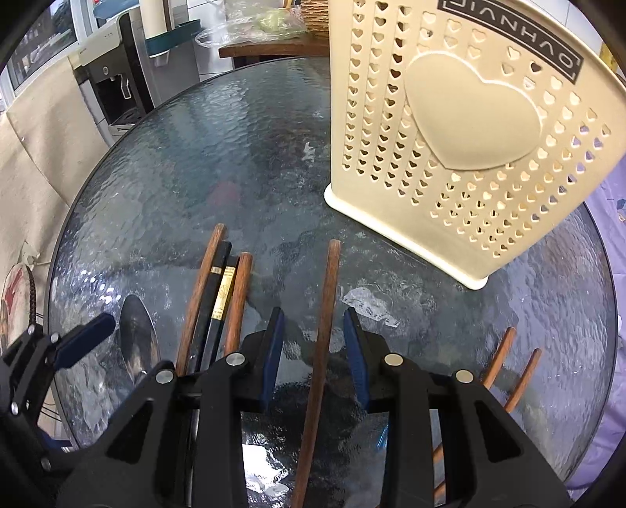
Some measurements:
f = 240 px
Looking at this photo, what's the depth of point (351, 199)? (in inches) Number only. 6.2
Looking at this photo, what's the depth of the table seen at (195, 156)? (in inches) Number only. 8.1
Looking at this photo, what's the depth of the single brown chopstick seen at (325, 332)? (in inches) Number only. 5.0
Looking at this photo, what's the depth of point (284, 276)? (in inches) Number only. 5.7
Looking at this photo, what's the depth of the spoon seen at (136, 336)? (in inches) Number only. 4.8
Looking at this photo, what's the depth of point (467, 239)? (in inches) Number only. 4.6
